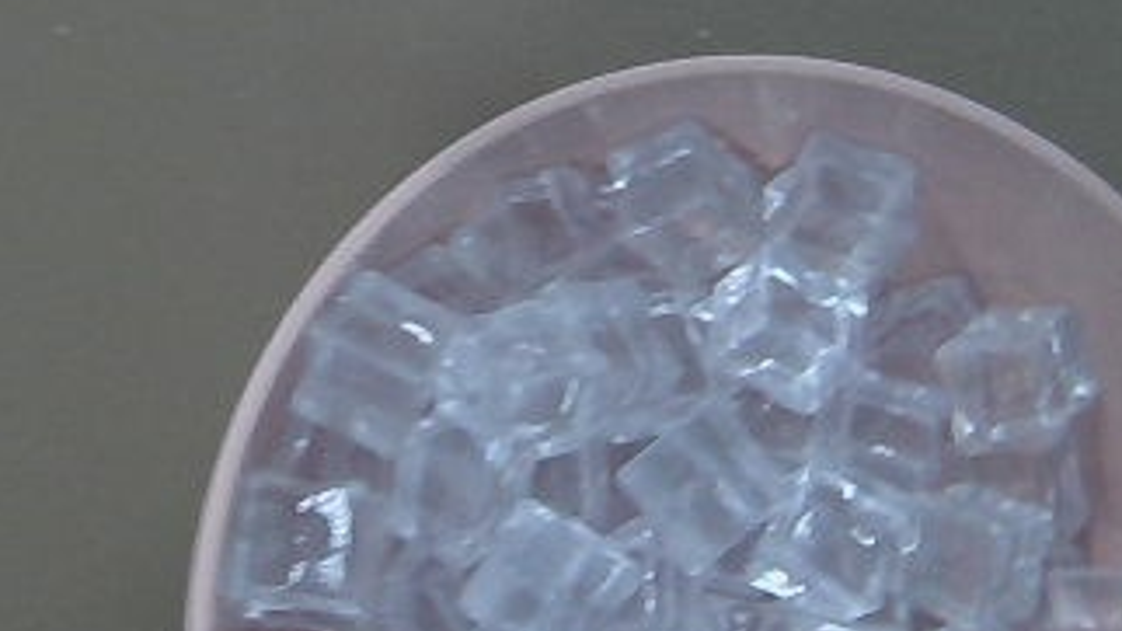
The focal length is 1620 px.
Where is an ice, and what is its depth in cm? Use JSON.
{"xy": [1012, 371], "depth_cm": 32.1}
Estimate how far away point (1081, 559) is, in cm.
31.7
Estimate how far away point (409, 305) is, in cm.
30.1
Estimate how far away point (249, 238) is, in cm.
37.3
